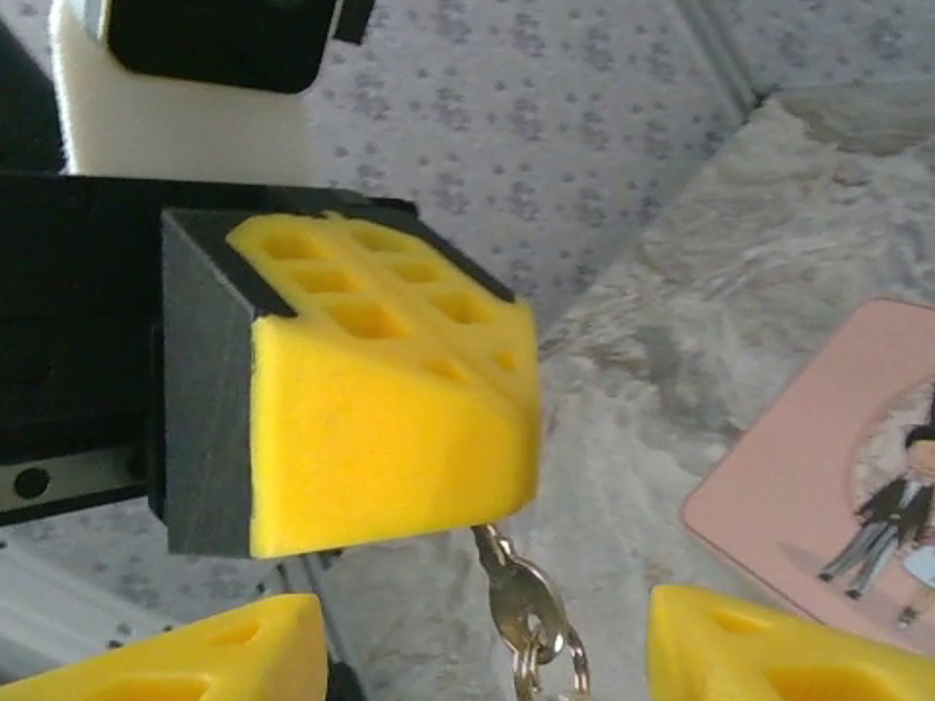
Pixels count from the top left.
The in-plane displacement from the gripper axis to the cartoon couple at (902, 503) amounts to 0.19 metres to the right and 0.14 metres down.
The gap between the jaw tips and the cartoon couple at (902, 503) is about 0.32 metres.
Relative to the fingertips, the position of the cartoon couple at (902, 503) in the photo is higher.
